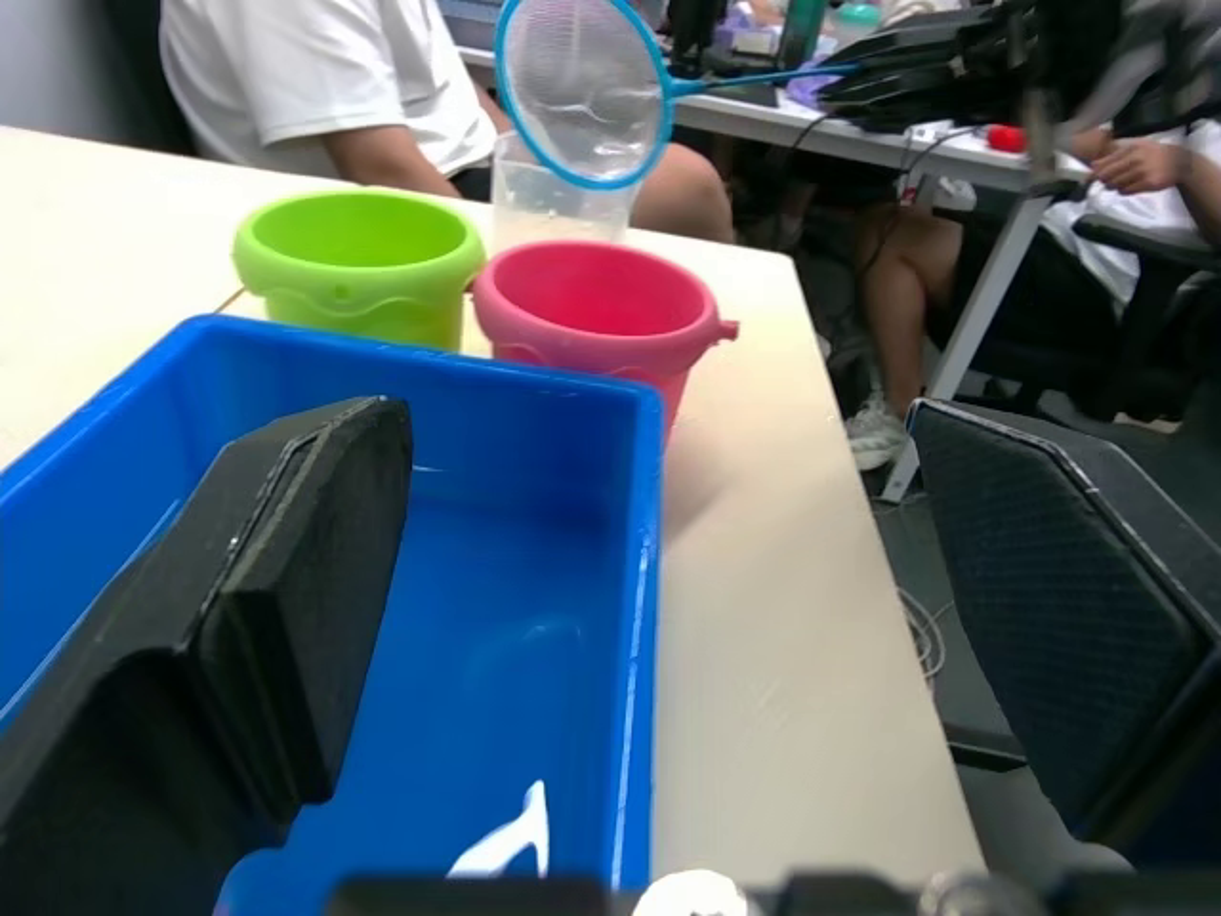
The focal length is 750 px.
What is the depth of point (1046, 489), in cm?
7.0
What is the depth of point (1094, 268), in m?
1.355
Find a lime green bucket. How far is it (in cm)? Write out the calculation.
Position in the image: (340, 285)
Endpoints: (235, 239), (470, 280)
Apparent size = √((470 - 235)² + (280 - 239)²) = 239 px
Actual size ≈ 10.3 cm
Distance = focal length × actual size / apparent size = 750 × 10.3 / 239 = 32.3 cm
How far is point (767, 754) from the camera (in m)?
0.258
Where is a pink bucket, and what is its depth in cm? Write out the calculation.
Position in the image: (592, 306)
Endpoints: (486, 266), (697, 361)
Apparent size = √((697 - 486)² + (361 - 266)²) = 231 px
Actual size ≈ 10.5 cm
Distance = focal length × actual size / apparent size = 750 × 10.5 / 231 = 34.1 cm
